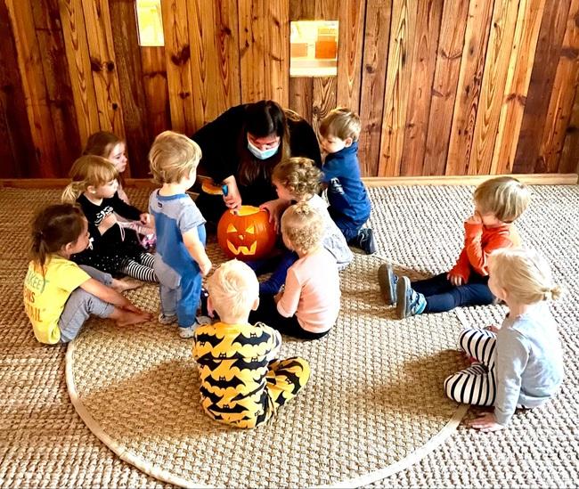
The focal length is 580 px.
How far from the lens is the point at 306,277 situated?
69.4 inches

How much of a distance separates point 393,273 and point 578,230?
3.37 ft

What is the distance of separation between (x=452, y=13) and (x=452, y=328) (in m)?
1.47

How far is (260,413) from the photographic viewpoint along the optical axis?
158 centimetres

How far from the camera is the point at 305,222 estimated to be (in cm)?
174

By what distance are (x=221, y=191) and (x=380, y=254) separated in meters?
0.72

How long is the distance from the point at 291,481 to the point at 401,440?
12.8 inches

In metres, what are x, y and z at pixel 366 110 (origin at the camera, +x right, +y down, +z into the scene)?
(0.37, -0.65, 2.78)

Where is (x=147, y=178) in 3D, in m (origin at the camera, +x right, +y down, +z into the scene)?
(-0.72, -0.33, 2.91)

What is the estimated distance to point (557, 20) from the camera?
2643 millimetres

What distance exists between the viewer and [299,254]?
1810 millimetres

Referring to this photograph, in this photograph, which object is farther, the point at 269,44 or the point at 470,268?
the point at 269,44

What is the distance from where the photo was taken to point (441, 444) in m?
1.56

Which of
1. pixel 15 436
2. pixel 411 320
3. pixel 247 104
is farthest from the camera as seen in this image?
pixel 247 104

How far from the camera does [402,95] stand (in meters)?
2.75

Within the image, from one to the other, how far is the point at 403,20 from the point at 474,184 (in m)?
0.90

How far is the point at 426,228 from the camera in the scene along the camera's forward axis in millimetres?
2584

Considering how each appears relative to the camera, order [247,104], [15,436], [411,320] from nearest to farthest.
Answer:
[15,436], [411,320], [247,104]

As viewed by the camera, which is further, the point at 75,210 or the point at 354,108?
the point at 354,108

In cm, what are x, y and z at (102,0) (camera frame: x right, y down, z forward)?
(-81, -106, 250)

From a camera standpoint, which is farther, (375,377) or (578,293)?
(578,293)

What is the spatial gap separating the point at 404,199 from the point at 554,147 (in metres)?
0.83

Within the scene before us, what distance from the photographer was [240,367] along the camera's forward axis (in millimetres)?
1481
